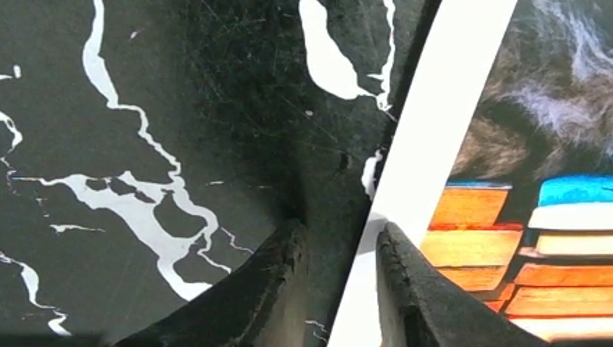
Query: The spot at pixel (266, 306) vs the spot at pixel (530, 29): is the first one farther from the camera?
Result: no
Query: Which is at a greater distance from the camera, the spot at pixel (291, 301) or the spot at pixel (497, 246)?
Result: the spot at pixel (497, 246)
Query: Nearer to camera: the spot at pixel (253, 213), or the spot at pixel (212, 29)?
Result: the spot at pixel (212, 29)
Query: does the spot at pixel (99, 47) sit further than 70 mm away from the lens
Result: yes
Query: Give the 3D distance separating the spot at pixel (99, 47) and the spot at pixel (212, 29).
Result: around 21 mm
